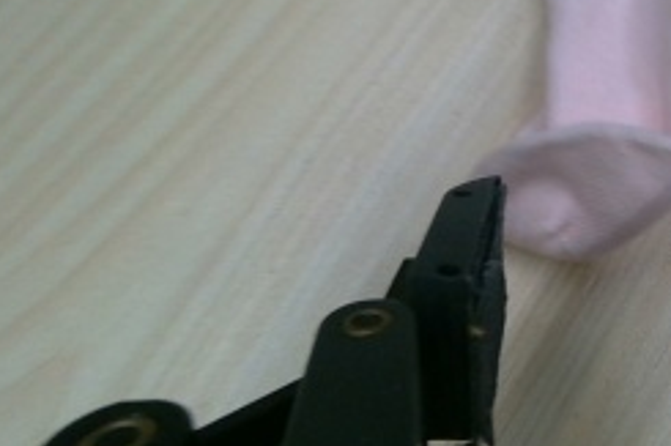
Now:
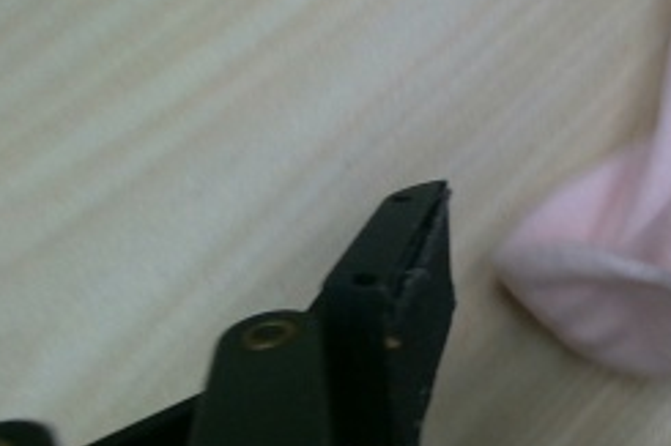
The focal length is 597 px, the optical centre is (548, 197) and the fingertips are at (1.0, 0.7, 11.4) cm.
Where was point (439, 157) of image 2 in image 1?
[382, 138]
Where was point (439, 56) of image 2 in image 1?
[366, 59]
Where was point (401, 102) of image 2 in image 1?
[341, 102]
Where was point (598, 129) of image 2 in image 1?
[509, 87]
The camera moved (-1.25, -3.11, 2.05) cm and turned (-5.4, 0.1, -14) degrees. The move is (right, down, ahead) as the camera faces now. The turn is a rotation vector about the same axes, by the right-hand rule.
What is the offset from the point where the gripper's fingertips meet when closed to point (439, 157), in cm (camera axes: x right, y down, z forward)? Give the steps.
Match in image 1: (382, 138)
Lens distortion: small
Corrected for the turn = (382, 138) rotated by (5.4, -0.1, 14) degrees = (405, 41)
Parallax in y = 41 - 157 = -116 px
Pixels from centre = 41 - 197 = -156 px
Depth = (focal length × move down - pixels from centre × move ahead) / parallax = (597 × (-3.11) - (-156) × 2.05) / (-116) = (-1856.67 - (-319.8)) / (-116) = -1536.87 / (-116) = 13.2 cm
Right of the camera = (x - centre x) × depth / focal length = (439 - 548) × 13.2 / 597 = -2.4 cm
Down from the camera = (y - centre y) × depth / focal length = (157 - 197) × 13.2 / 597 = -0.9 cm
Offset = (right, down, depth) - fingertips = (-2.4, -0.9, 13.2) - (1.0, 0.7, 11.4) = (-3.4, -1.6, 1.8) cm
Would the fingertips close on that exact spot? no
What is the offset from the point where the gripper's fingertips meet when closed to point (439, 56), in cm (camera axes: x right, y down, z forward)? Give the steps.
Match in image 1: (366, 59)
Lens distortion: small
Corrected for the turn = (366, 59) rotated by (5.4, -0.1, 14) degrees = (406, -43)
Parallax in y = -43 - 56 = -99 px
Pixels from centre = -43 - 197 = -240 px
Depth = (focal length × move down - pixels from centre × move ahead) / parallax = (597 × (-3.11) - (-240) × 2.05) / (-99) = (-1856.67 - (-492)) / (-99) = -1364.67 / (-99) = 13.8 cm
Right of the camera = (x - centre x) × depth / focal length = (439 - 548) × 13.8 / 597 = -2.5 cm
Down from the camera = (y - centre y) × depth / focal length = (56 - 197) × 13.8 / 597 = -3.3 cm
Offset = (right, down, depth) - fingertips = (-2.5, -3.3, 13.8) - (1.0, 0.7, 11.4) = (-3.5, -4.0, 2.4) cm
Would the fingertips close on that exact spot? no
